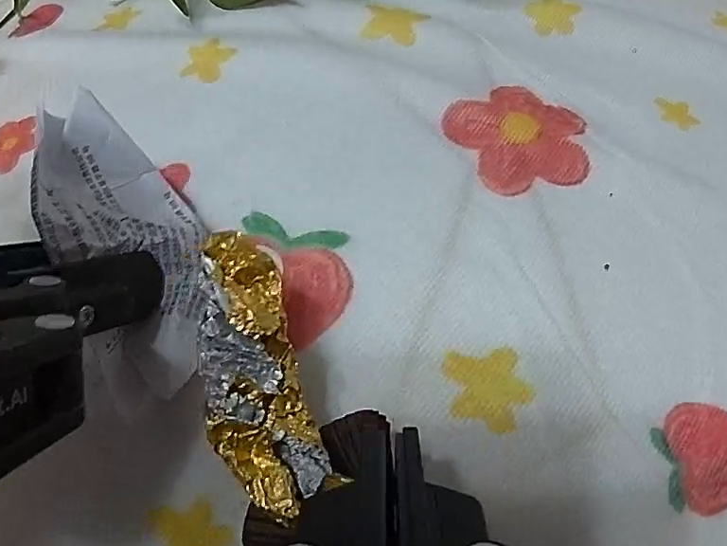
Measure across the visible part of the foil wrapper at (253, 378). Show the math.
Real size: about 2.1 cm
Opposite edges: (206, 391), (296, 367)
Apparent size = sqrt((296 - 206)^2 + (391 - 367)^2) = 93 px
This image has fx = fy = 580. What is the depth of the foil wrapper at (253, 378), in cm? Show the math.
Distance from the camera = focal length * real size / apparent size = 580 * 2.1 / 93 = 13.1 cm
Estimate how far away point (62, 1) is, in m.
0.274
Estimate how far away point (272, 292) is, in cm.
12.9
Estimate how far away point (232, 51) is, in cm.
23.4
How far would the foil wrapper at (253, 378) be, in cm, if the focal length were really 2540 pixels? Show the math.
Distance from the camera = focal length * real size / apparent size = 2540 * 2.1 / 93 = 57.4 cm
